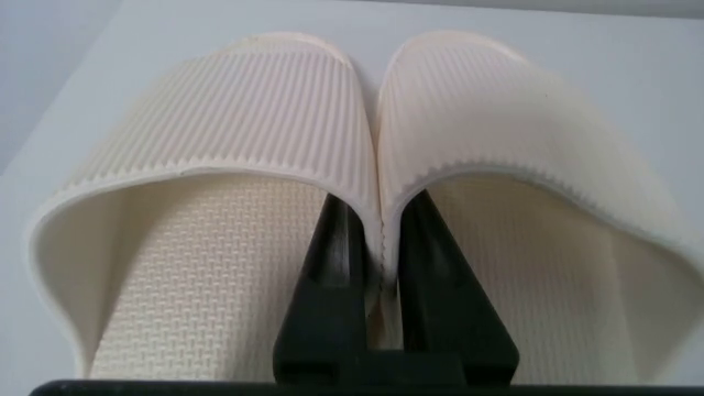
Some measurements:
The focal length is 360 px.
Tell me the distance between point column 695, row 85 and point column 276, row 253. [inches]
9.1
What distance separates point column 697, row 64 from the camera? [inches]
7.7
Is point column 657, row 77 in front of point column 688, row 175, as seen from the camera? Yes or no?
no
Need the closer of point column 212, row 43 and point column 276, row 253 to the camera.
point column 276, row 253
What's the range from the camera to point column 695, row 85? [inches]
7.4
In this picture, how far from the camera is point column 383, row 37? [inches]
8.3
